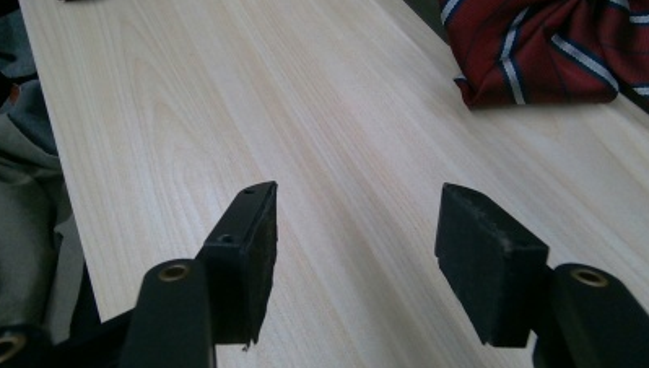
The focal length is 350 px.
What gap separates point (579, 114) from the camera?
0.557 feet

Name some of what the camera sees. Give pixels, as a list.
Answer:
- striped tie (548,43)

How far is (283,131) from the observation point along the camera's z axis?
19.5 centimetres

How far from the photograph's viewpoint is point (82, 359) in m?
0.061

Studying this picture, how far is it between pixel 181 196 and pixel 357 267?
0.337 feet

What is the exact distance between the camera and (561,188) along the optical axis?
6.32 inches

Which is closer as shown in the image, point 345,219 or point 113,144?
point 345,219

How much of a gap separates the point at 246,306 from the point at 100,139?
19.4 cm

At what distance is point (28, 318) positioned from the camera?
9.39 inches

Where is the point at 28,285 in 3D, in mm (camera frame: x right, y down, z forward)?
(-207, 71, 245)

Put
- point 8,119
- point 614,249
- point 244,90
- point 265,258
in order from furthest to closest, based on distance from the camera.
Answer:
point 8,119
point 244,90
point 614,249
point 265,258

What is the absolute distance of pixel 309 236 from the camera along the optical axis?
0.567ft

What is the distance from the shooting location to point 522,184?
16.4cm

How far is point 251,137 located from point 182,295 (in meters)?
0.144

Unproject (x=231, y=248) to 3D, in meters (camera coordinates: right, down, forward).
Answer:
(-0.018, 0.013, 0.070)

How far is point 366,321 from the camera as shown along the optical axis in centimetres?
15.6

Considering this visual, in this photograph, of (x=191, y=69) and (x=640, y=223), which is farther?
(x=191, y=69)

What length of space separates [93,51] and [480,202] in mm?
271
